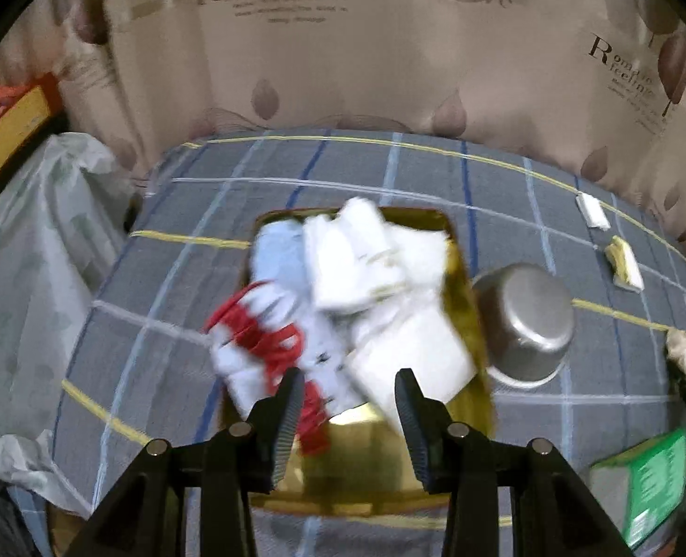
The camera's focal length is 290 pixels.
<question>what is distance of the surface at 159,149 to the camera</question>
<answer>The surface at 159,149 sits about 39.7 centimetres away.</answer>
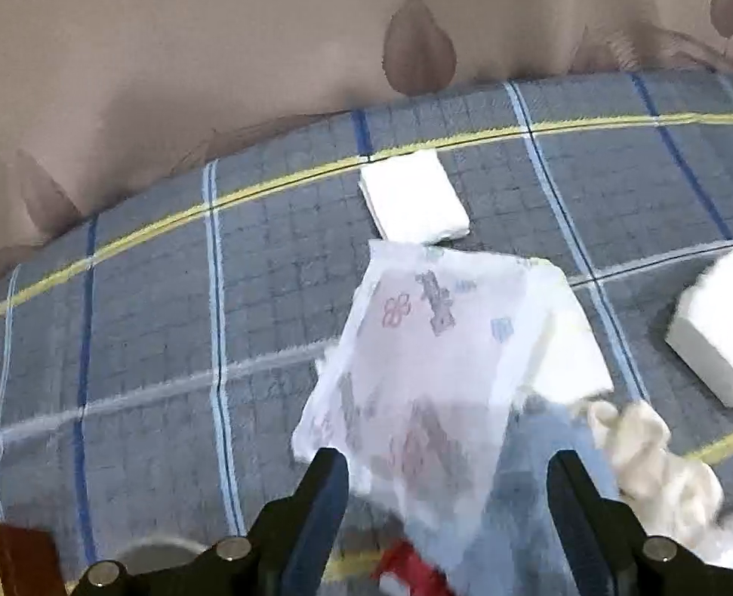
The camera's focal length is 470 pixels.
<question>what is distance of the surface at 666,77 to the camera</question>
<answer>The surface at 666,77 sits about 28.3 centimetres away.</answer>
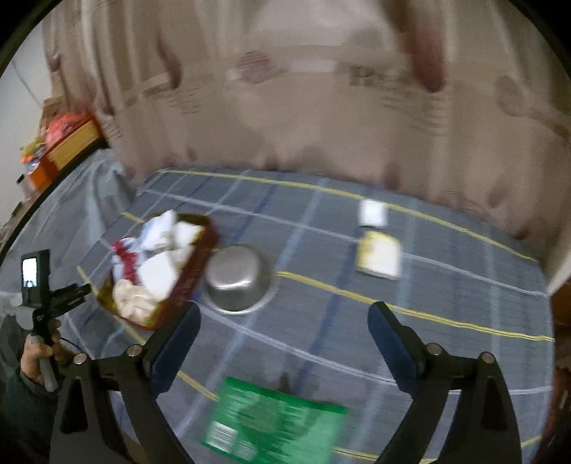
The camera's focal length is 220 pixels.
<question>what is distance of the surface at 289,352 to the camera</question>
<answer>The surface at 289,352 sits about 26.7 centimetres away.</answer>
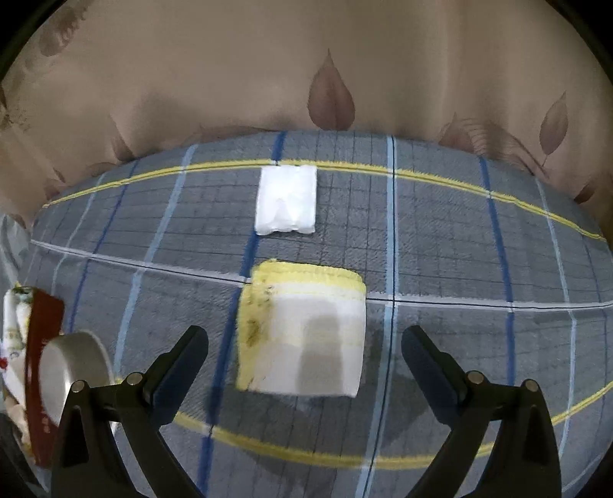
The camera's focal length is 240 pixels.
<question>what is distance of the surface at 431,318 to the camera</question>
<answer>The surface at 431,318 sits about 13.7 centimetres away.</answer>
